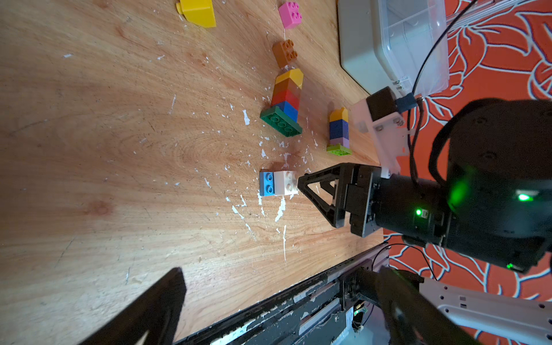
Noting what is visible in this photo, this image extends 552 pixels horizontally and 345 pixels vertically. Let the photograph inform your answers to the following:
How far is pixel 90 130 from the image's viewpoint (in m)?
0.149

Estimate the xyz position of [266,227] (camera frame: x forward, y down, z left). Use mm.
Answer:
(276, 81, 18)

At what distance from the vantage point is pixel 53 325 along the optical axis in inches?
5.07

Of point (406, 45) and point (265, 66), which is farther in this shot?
point (406, 45)

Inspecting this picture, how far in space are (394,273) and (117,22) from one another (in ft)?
0.858

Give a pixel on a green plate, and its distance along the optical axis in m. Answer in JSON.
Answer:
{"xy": [281, 122], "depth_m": 0.285}

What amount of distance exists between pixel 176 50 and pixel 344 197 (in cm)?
23.2

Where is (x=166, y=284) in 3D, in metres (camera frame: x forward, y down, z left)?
(0.084, 0.048, 0.049)

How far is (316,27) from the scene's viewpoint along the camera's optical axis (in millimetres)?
434

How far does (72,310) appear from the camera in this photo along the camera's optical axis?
0.136m

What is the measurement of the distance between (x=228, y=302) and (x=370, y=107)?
273mm

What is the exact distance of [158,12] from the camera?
0.628 ft

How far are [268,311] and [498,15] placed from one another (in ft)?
3.397

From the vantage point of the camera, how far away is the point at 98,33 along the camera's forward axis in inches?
6.17

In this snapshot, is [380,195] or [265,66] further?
[265,66]

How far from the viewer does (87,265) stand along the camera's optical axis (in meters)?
0.142

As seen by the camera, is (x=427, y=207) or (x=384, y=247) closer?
(x=427, y=207)

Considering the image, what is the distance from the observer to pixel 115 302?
152 millimetres
